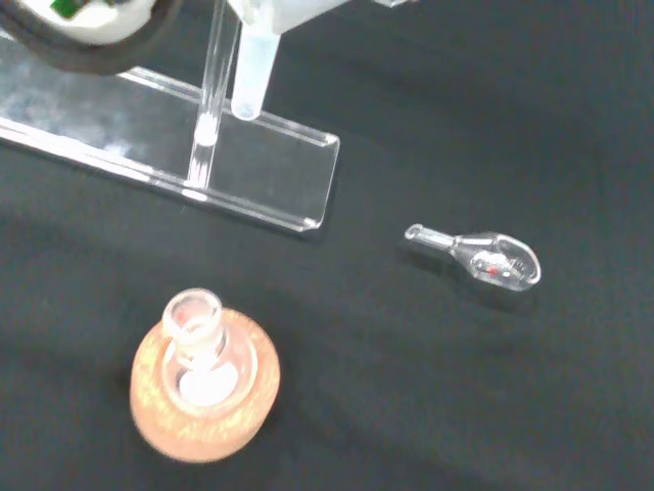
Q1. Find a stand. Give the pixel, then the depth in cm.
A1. (257, 169), 47 cm

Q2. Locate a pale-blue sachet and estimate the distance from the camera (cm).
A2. Not in frame.

